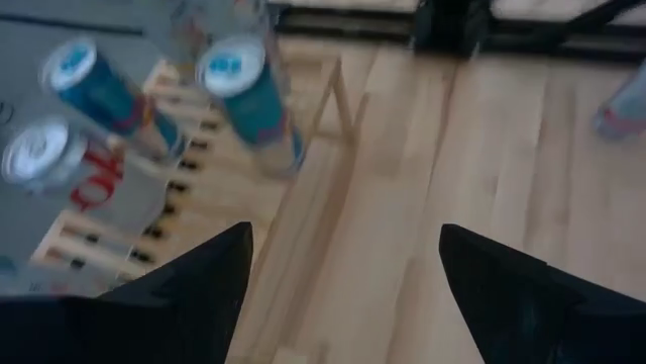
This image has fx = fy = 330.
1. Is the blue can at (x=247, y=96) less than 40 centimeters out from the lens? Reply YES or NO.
YES.
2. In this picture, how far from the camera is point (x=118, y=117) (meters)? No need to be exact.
0.29
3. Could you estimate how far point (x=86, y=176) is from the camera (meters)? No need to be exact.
0.25
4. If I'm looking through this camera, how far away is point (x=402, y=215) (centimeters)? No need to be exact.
47
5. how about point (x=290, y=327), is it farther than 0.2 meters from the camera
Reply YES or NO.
YES.
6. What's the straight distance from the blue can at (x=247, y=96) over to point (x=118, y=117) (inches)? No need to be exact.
6
